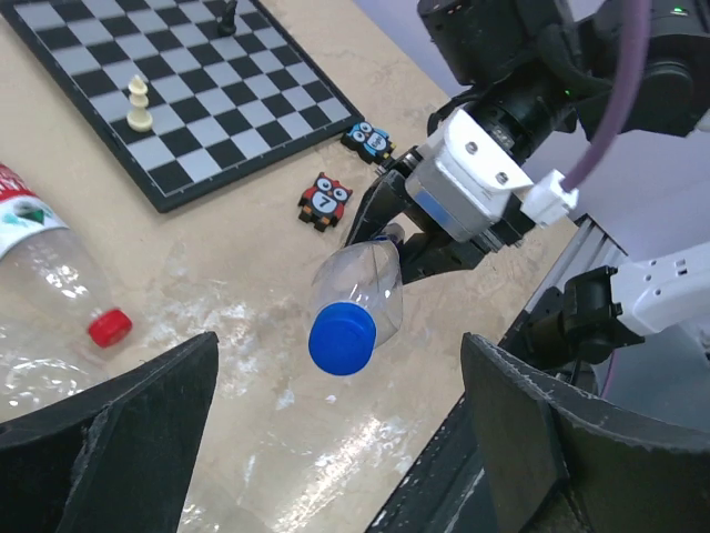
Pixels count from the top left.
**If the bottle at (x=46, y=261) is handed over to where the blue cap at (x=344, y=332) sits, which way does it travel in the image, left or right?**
right

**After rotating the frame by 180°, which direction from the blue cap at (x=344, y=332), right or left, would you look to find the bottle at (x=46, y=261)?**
right

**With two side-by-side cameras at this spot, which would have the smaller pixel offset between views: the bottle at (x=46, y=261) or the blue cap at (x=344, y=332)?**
the bottle

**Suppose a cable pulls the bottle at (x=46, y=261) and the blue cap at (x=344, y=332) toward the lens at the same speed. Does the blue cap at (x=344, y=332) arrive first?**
yes

